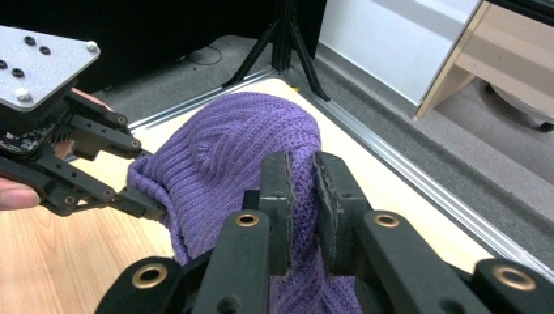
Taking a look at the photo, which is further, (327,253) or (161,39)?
(161,39)

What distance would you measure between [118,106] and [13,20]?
1.580 ft

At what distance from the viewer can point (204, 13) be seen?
5.080 ft

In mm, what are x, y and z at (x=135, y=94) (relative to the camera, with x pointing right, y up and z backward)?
(-745, 326, -1491)

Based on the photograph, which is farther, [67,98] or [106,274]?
[106,274]

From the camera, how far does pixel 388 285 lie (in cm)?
5.6

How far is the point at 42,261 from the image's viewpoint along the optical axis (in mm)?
357

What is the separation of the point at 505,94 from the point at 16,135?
190.2 centimetres

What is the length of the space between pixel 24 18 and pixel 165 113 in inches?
24.06

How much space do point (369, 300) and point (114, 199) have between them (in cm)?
19.1

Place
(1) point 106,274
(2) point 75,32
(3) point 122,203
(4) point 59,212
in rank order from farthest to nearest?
(2) point 75,32 > (1) point 106,274 > (3) point 122,203 > (4) point 59,212

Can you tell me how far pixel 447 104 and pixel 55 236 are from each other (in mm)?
1728

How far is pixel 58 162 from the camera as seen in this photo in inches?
7.13

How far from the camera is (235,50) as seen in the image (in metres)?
1.800

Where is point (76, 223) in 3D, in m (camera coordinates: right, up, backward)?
(-0.277, -0.092, -0.390)

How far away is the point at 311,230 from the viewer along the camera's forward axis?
94mm

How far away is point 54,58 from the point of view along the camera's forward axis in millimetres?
152

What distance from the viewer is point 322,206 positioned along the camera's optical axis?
9.1 centimetres

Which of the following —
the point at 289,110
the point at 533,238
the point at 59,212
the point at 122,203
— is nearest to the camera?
the point at 289,110

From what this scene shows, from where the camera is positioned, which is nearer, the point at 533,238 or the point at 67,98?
the point at 67,98

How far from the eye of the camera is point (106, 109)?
220 millimetres

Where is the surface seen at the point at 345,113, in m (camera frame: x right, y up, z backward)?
(0.351, 0.221, -1.445)

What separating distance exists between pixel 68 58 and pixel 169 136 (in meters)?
0.351
